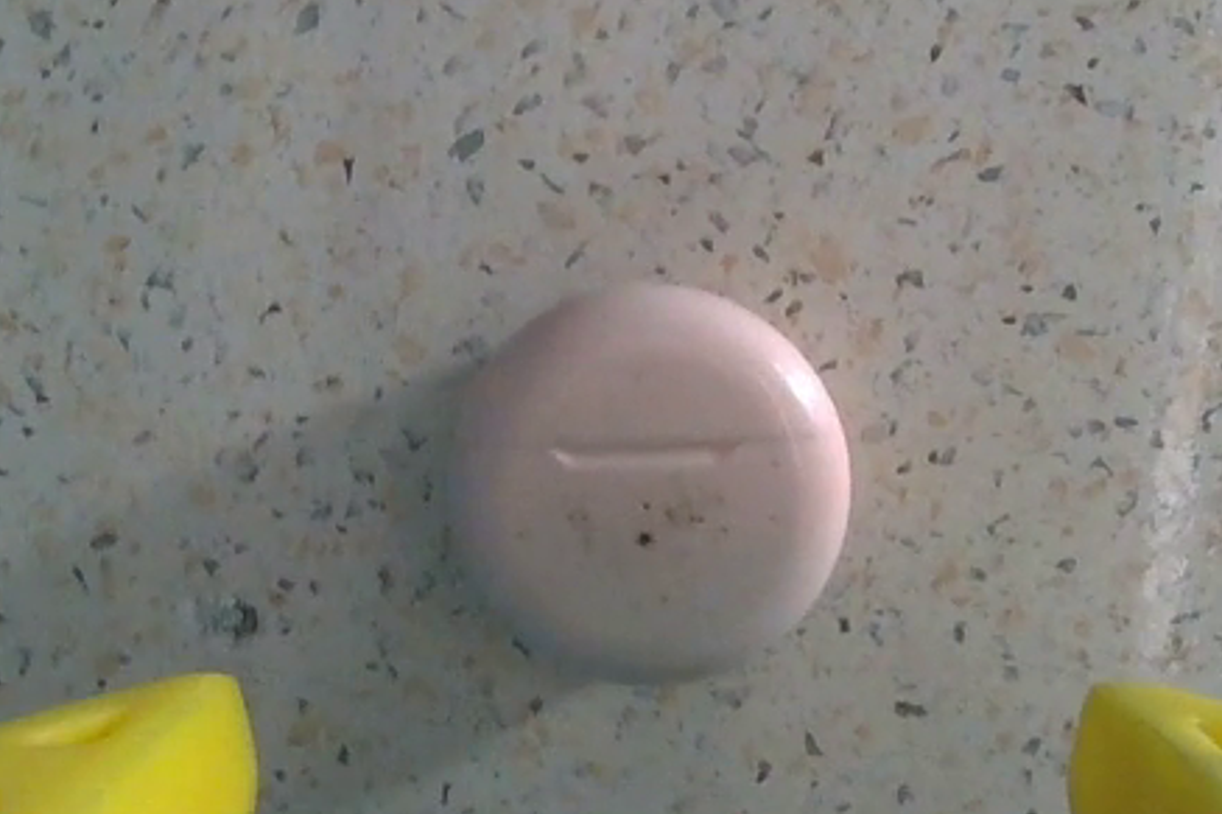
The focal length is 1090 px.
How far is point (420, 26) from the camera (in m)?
0.14
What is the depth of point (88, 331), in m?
0.14
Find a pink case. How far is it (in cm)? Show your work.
Position in the image: (647, 482)
Opposite edges: (447, 453), (849, 507)
Size in pixels = sqrt((849 - 447)^2 + (507 - 453)^2) = 406 px
True size: about 4.8 cm
Distance = focal length * true size / size in pixels = 1090 * 4.8 / 406 = 12.9 cm
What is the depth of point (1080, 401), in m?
0.15
